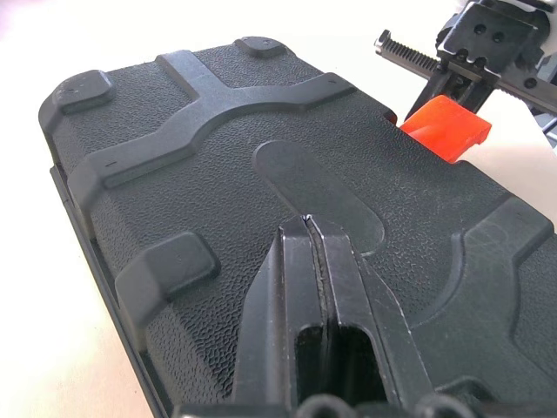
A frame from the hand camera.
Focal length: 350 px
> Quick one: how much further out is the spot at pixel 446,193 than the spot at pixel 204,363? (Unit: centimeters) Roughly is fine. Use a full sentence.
Subtracting the depth of the spot at pixel 204,363 from that of the spot at pixel 446,193 gives 4 cm.
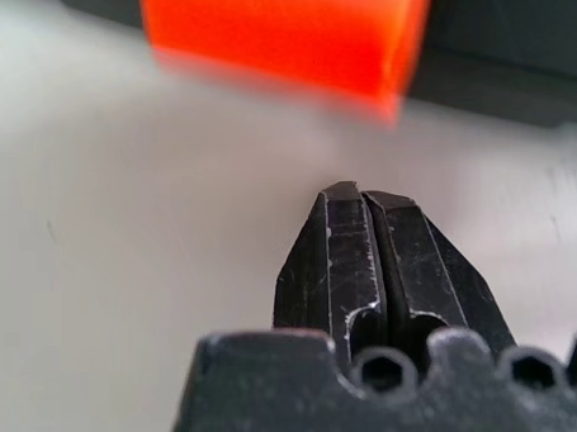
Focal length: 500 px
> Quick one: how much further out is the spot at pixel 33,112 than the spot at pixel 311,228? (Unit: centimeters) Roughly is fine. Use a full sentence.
Subtracting the depth of the spot at pixel 311,228 from that of the spot at pixel 33,112 gives 3 cm.
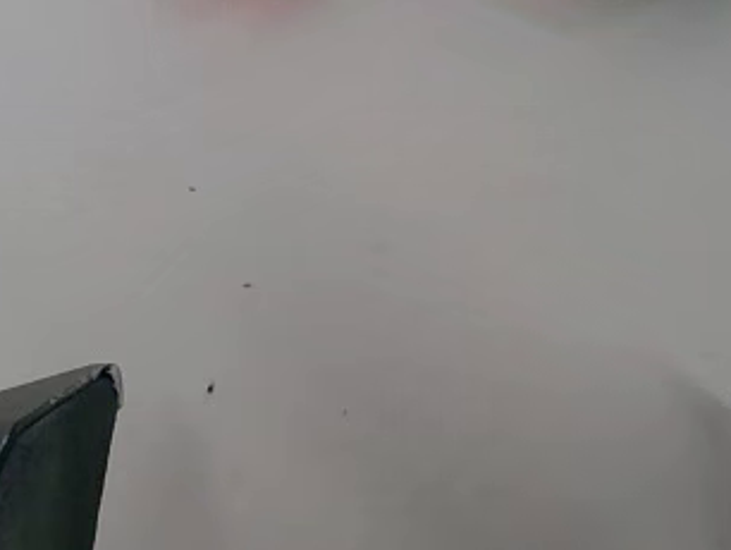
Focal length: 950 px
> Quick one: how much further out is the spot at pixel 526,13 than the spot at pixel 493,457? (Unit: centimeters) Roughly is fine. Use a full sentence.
Subtracting the depth of the spot at pixel 493,457 from that of the spot at pixel 526,13 gives 4 cm.
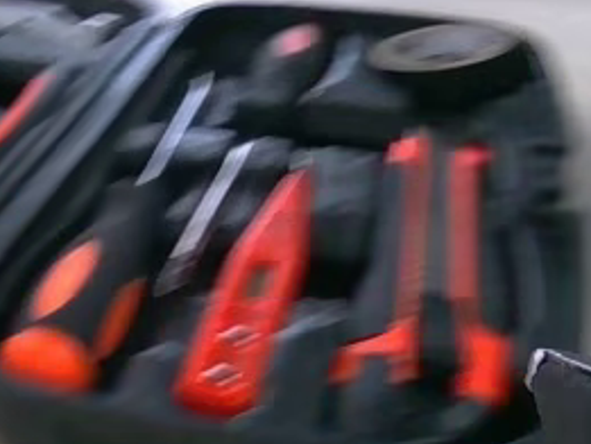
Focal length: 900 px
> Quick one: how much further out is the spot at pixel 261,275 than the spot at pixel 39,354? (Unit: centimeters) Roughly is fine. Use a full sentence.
Subtracting the depth of the spot at pixel 39,354 from that of the spot at pixel 261,275 gives 4 cm.
